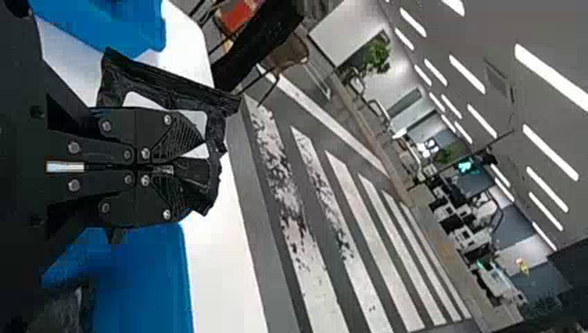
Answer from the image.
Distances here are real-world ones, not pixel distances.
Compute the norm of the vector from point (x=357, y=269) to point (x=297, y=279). approx. 0.96 metres
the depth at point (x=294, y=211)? approx. 2.37 metres
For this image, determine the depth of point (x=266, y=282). approx. 1.64 metres
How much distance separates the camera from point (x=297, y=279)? approx. 1.88 metres
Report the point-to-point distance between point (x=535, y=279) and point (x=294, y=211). approx. 7.33 metres
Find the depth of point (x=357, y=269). approx. 2.66 metres
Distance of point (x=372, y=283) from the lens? approx. 2.73 metres
